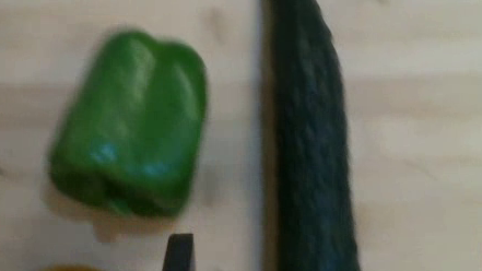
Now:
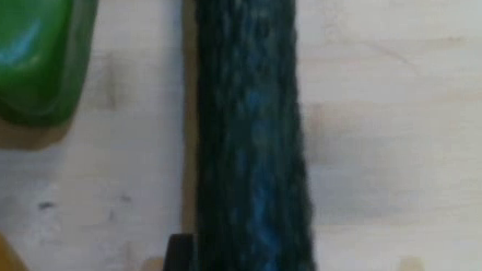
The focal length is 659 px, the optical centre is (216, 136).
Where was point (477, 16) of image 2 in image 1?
[480, 142]
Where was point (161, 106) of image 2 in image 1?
[246, 205]
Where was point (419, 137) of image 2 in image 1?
[440, 232]
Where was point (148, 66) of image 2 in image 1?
[236, 175]
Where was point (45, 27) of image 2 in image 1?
[183, 152]
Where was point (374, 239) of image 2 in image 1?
out of view
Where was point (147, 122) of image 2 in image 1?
[236, 217]
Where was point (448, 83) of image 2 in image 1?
[460, 192]
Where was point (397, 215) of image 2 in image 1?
out of view
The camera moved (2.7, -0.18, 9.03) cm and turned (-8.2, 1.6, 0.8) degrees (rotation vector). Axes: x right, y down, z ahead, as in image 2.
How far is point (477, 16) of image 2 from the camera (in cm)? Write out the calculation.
Match in image 1: (480, 142)
Lens distortion: small
With the camera's turn undone = (480, 142) rotated by (8.2, -1.6, -0.8) degrees = (461, 44)
Disparity in y = 44 − 16 = 28 px
Pixels from centre = 44 − 136 = -92 px
Depth = (focal length × move down − pixels from centre × move ahead) / disparity = (659 × (-0.18) − (-92) × 9.03) / 28 = (-118.62 − (-830.76)) / 28 = 712.14 / 28 = 25.4 cm
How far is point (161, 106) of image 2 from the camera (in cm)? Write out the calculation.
Match in image 1: (246, 205)
Lens distortion: small
With the camera's turn undone = (246, 205) rotated by (8.2, -1.6, -0.8) degrees = (228, 110)
Disparity in x = 228 − 161 = 67 px
Pixels from centre = 228 − 216 = 12 px
Depth = (focal length × move right − pixels from centre × move ahead) / disparity = (659 × 2.7 − 12 × 9.03) / 67 = (1779.3 − 108.36) / 67 = 1670.94 / 67 = 24.9 cm
